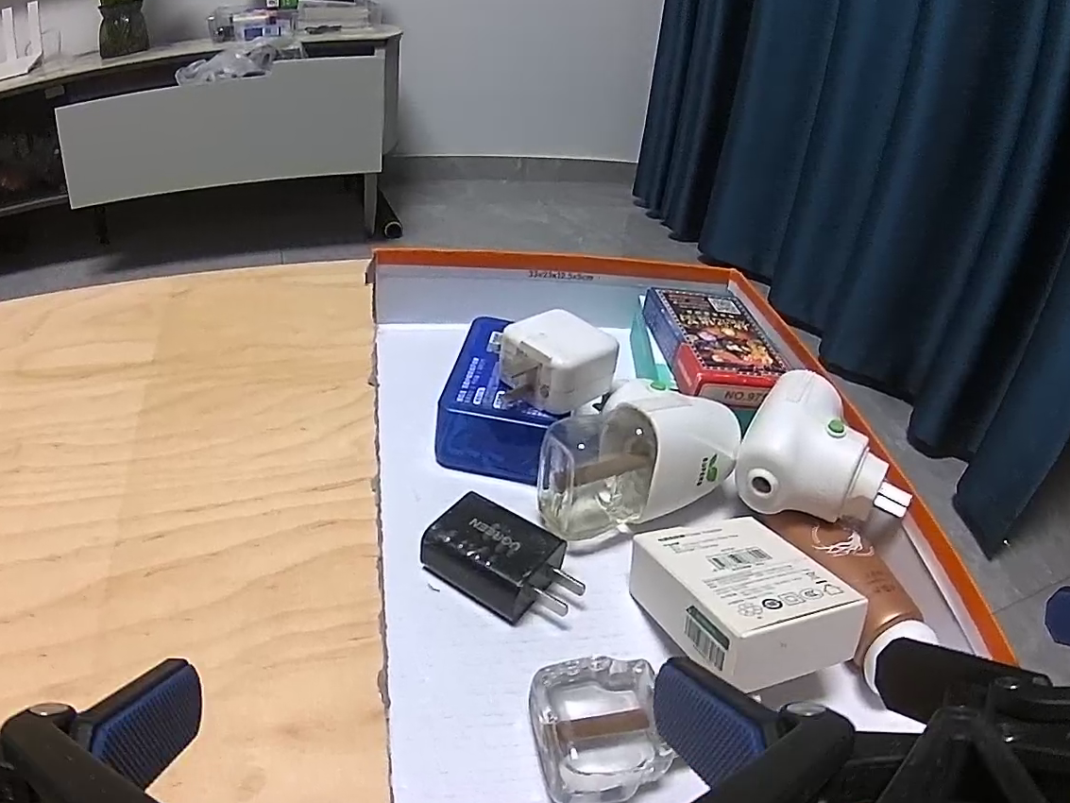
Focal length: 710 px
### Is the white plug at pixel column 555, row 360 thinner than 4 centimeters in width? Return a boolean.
false

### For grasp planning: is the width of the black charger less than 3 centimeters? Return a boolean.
false

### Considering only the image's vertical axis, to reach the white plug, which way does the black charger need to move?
up

